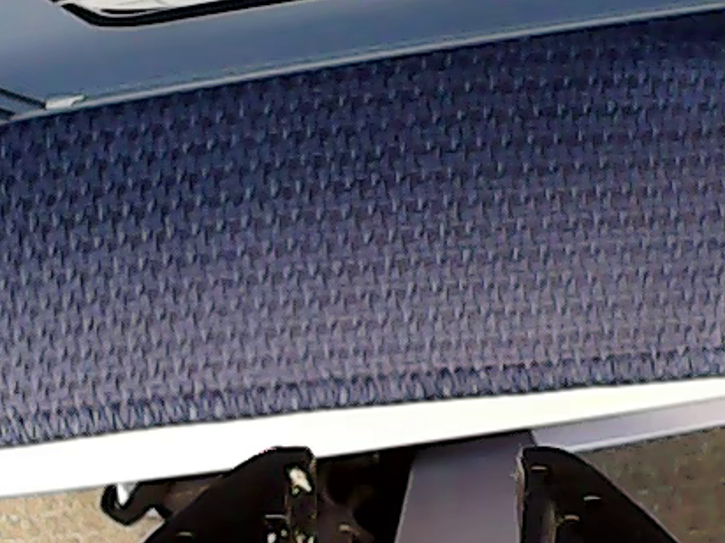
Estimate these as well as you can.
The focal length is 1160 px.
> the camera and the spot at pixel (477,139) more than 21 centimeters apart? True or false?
true
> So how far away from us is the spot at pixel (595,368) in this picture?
approximately 33.5 centimeters
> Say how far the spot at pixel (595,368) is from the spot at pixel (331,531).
approximately 21.8 centimeters
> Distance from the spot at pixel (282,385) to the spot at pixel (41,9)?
approximately 14.1 centimeters
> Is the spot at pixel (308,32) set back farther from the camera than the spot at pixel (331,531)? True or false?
false
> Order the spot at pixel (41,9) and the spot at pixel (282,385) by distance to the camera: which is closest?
the spot at pixel (41,9)
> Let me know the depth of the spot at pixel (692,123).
approximately 32.8 centimeters
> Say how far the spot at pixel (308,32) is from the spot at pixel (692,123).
approximately 11.6 centimeters
